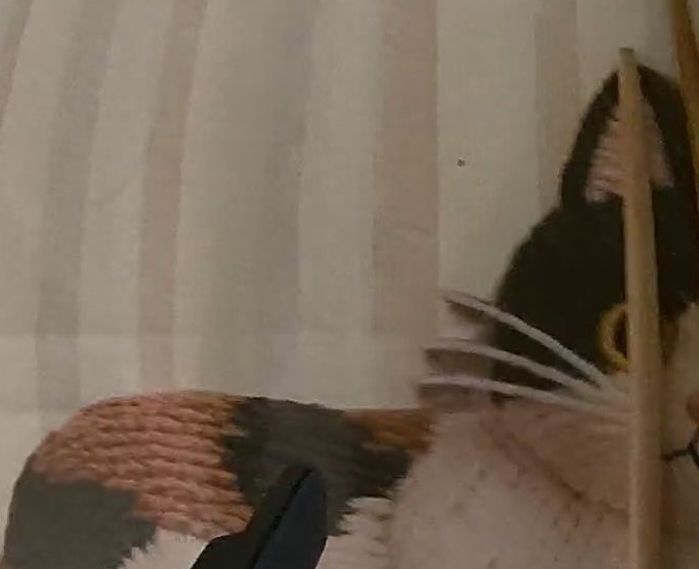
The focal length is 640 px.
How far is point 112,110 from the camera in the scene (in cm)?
17.2

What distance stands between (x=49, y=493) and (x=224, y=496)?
0.061 meters

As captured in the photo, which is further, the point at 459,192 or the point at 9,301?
the point at 9,301

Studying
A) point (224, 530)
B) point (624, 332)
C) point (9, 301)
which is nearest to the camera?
point (624, 332)

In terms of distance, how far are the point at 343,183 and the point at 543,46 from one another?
5.8 centimetres

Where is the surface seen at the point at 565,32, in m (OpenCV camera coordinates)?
(0.050, -0.062, 0.139)

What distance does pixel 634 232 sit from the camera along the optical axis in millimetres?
128

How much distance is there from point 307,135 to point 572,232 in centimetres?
6.8

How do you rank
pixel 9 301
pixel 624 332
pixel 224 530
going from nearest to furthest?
1. pixel 624 332
2. pixel 224 530
3. pixel 9 301

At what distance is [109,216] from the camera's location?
167mm

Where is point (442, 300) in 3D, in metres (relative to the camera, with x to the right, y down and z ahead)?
(0.021, 0.003, 0.140)

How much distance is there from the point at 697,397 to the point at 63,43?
0.208 meters

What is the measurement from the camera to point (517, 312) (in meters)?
0.135

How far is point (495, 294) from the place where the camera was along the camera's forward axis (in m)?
0.137

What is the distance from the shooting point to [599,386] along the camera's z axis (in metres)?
0.128

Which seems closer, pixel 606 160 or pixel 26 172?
pixel 606 160

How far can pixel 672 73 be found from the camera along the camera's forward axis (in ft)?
0.430

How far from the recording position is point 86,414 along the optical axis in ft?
0.535

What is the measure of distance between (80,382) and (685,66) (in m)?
0.175

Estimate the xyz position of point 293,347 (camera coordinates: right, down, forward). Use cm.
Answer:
(-1.3, 1.4, 14.8)

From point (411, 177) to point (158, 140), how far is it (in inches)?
2.82

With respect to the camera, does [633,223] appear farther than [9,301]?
No

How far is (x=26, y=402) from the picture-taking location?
170 millimetres
